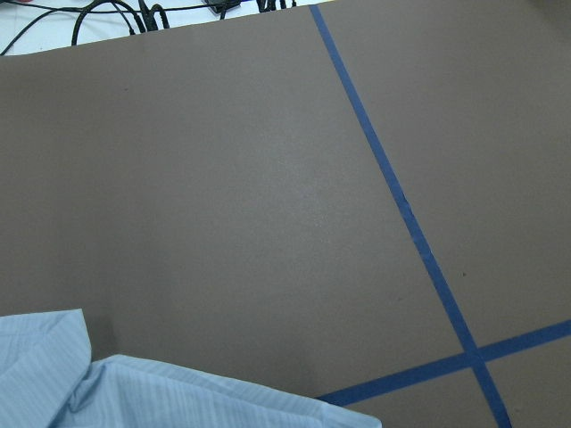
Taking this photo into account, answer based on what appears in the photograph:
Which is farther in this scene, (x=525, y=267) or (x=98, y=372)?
(x=525, y=267)

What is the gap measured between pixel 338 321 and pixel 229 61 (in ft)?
0.940

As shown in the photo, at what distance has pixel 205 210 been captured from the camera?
0.344 m

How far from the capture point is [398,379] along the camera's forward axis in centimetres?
28.1

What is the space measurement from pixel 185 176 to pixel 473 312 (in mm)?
256

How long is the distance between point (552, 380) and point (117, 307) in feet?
1.020

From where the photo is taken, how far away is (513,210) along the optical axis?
1.132ft

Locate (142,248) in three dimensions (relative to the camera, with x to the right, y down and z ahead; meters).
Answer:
(-0.115, 0.028, 0.328)

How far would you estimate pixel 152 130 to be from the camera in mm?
386

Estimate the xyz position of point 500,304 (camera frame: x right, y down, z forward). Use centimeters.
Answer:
(15.9, 6.8, 30.6)

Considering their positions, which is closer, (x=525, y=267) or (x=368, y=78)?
(x=525, y=267)

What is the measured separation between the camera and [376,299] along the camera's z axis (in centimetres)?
30.8

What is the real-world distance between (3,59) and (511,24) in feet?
1.805

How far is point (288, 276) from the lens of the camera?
0.317m

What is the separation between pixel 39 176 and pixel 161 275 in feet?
0.493

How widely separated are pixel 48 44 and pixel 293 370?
0.586 metres

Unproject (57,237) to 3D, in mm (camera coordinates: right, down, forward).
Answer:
(-184, 20, 332)

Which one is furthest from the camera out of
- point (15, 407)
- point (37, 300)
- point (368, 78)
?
point (368, 78)

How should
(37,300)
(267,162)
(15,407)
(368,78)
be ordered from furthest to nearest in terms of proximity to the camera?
(368,78), (267,162), (37,300), (15,407)

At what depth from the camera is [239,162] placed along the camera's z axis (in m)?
0.368

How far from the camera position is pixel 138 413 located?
0.268 metres

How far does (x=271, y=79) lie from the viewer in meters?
0.417
